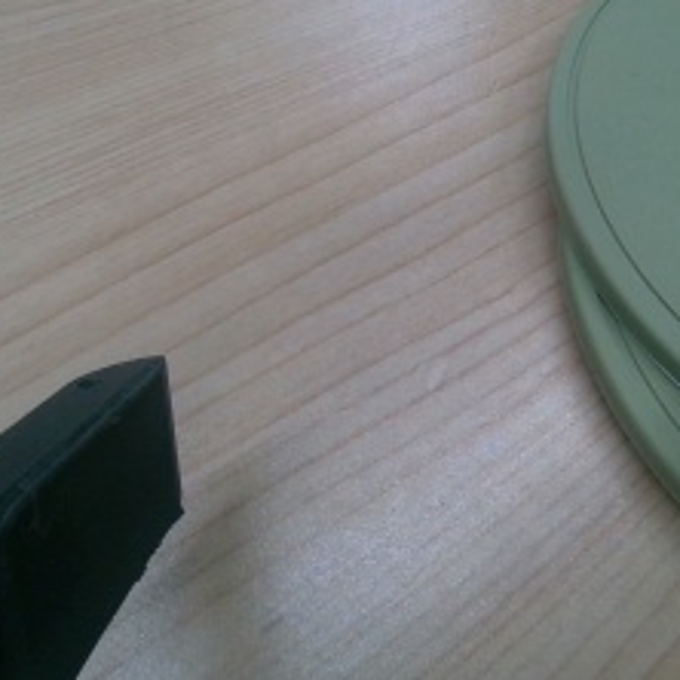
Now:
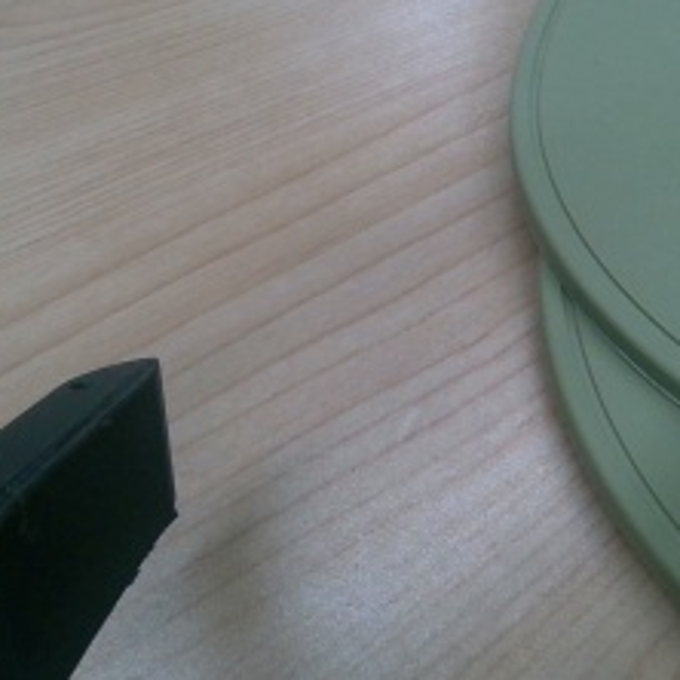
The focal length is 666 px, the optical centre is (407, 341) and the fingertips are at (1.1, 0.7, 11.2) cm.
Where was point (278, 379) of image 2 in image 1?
[307, 333]
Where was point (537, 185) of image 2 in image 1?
[569, 171]
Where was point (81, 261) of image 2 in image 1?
[102, 221]
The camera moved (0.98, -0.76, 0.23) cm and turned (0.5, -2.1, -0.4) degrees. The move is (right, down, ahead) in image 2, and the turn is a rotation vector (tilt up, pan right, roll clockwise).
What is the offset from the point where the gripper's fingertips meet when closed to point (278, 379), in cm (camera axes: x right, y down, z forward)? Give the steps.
In image 1: (307, 333)
Lens distortion: small
Corrected for the turn = (307, 333) rotated by (-0.5, 2.1, 0.4) degrees = (332, 338)
Parallax in x = 332 - 278 = 54 px
Pixels from centre = 332 - 407 = -75 px
Depth = (focal length × move right - pixels from centre × move ahead) / parallax = (666 × 0.98 - (-75) × 0.23) / 54 = (652.68 - (-17.25)) / 54 = 669.93 / 54 = 12.4 cm
Right of the camera = (x - centre x) × depth / focal length = (278 - 407) × 12.4 / 666 = -2.4 cm
Down from the camera = (y - centre y) × depth / focal length = (379 - 341) × 12.4 / 666 = 0.7 cm
Offset = (right, down, depth) - fingertips = (-2.4, 0.7, 12.4) - (1.1, 0.7, 11.2) = (-3.5, 0.0, 1.2) cm
Between the fingers? maybe
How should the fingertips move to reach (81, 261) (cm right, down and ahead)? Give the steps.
In image 1: (102, 221)
Lens distortion: small
Corrected for the turn = (102, 221) rotated by (-0.5, 2.1, 0.4) degrees = (132, 227)
Parallax in x = 132 - 81 = 51 px
Pixels from centre = 132 - 407 = -275 px
Depth = (focal length × move right - pixels from centre × move ahead) / parallax = (666 × 0.98 - (-275) × 0.23) / 51 = (652.68 - (-63.25)) / 51 = 715.93 / 51 = 14.0 cm
Right of the camera = (x - centre x) × depth / focal length = (81 - 407) × 14.0 / 666 = -6.9 cm
Down from the camera = (y - centre y) × depth / focal length = (261 - 341) × 14.0 / 666 = -1.7 cm
Offset = (right, down, depth) - fingertips = (-6.9, -1.7, 14.0) - (1.1, 0.7, 11.2) = (-8.0, -2.4, 2.8) cm
Between the fingers? no
